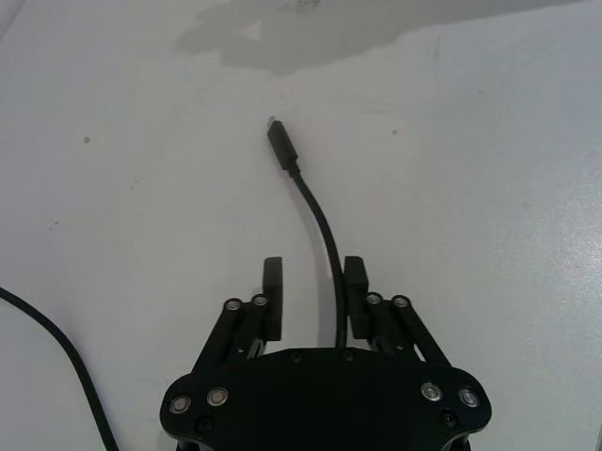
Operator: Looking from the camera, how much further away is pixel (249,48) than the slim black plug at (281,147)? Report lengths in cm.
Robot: 5 centimetres
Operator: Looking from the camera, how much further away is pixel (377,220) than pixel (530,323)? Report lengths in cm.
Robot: 3 centimetres
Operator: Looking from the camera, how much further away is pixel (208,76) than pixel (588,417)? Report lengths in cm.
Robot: 11 centimetres
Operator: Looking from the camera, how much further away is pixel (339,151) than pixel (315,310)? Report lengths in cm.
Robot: 3 centimetres
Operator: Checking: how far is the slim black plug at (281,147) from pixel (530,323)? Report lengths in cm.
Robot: 14 centimetres
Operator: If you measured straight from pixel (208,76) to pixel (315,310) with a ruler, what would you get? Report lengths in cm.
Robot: 17 centimetres
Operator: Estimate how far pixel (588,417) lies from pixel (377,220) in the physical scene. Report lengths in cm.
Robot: 12 centimetres
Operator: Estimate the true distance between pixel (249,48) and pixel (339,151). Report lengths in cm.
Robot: 11 centimetres
